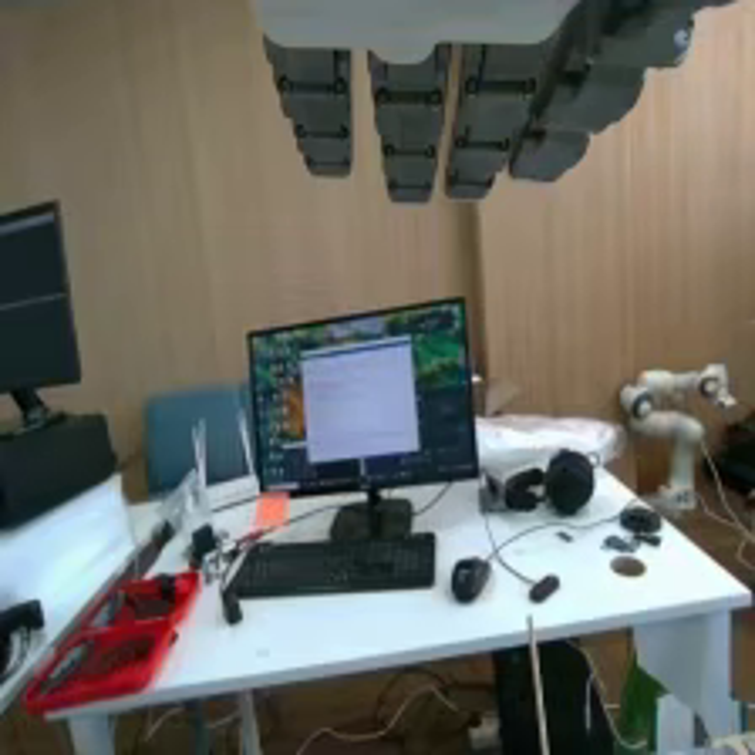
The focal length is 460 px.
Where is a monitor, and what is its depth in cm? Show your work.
Location: (372, 402)
Endpoints: (253, 412), (468, 396)
Span in the image = sqrt((468 - 253)**2 + (412 - 396)**2) = 216 px
Actual span ~ 53.6 cm
Depth = focal length * actual span / span in the image = 460 * 53.6 / 216 = 114.1 cm
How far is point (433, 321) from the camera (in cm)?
110.1
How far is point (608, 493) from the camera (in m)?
1.117
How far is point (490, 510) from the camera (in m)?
1.136
